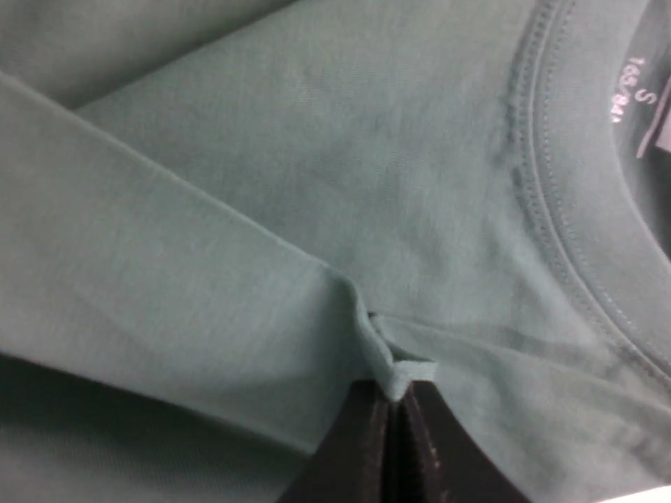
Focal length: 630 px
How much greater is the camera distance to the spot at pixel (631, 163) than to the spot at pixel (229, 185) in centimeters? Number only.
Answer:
2.8
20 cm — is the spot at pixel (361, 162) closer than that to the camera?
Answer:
yep
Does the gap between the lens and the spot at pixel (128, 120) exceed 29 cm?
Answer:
nope
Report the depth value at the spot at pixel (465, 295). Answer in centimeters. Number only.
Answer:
16.3
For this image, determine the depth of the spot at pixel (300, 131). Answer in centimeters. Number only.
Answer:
15.1
